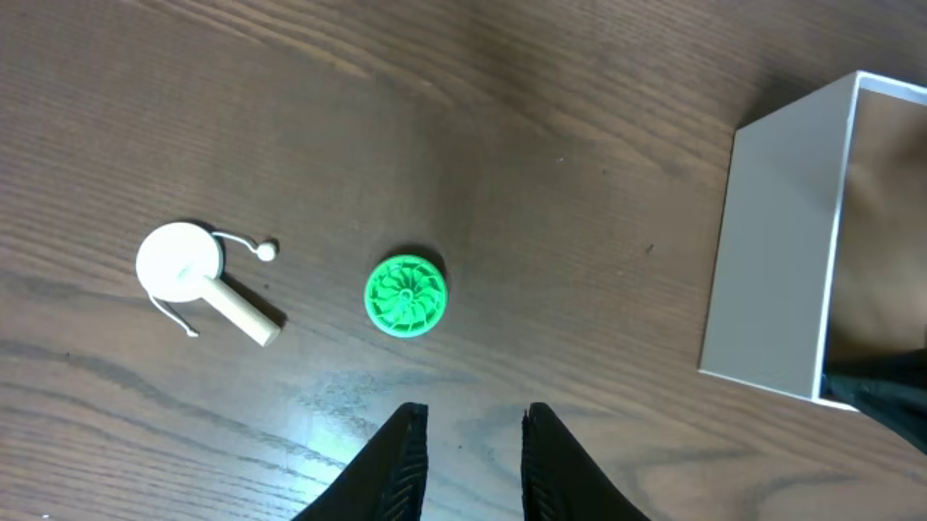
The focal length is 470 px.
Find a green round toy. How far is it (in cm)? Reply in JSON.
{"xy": [407, 288], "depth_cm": 29.7}
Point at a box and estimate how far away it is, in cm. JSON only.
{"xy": [790, 311], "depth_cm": 26.5}
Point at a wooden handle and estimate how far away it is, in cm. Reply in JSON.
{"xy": [223, 298], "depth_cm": 29.3}
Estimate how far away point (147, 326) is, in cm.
30.0
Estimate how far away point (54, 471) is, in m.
0.289
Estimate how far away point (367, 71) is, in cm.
32.8
